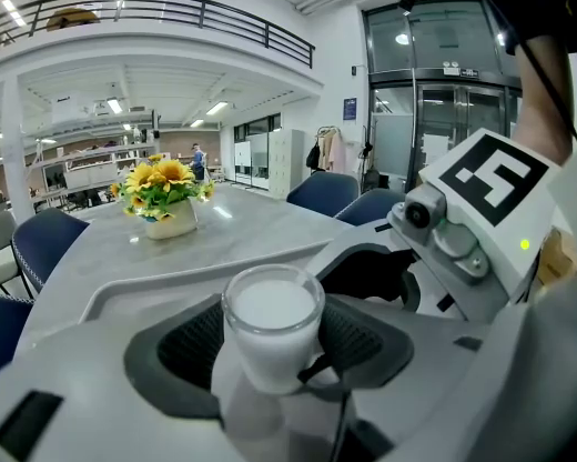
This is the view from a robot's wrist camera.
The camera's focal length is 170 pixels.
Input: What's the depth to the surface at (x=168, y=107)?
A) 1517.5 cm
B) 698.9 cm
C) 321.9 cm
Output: C
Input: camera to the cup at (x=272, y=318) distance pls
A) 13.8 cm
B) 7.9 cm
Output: B
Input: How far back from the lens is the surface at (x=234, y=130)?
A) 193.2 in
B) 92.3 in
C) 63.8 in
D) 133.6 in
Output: A
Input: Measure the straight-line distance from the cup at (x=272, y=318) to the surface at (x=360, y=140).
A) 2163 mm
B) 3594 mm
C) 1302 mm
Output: B
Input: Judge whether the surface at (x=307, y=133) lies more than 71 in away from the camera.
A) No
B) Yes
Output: B
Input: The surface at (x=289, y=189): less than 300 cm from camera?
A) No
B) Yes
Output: A
